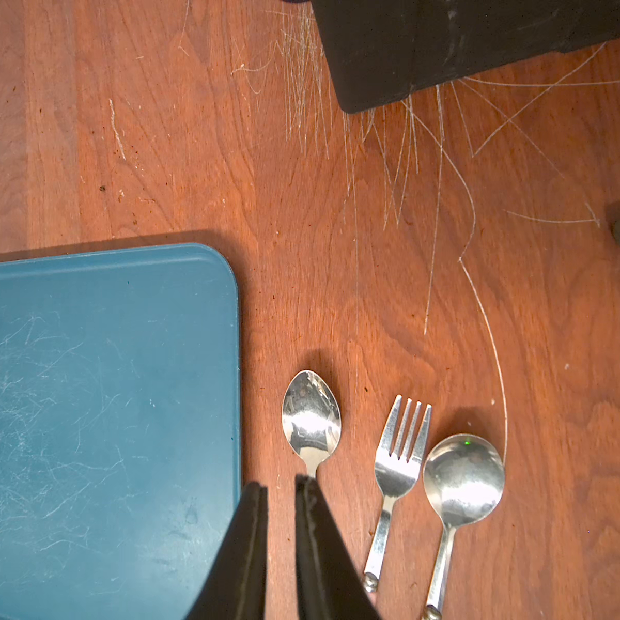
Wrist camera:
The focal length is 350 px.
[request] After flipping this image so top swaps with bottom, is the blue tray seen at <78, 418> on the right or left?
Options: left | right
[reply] left
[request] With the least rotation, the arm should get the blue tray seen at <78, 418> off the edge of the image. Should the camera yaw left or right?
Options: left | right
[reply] right
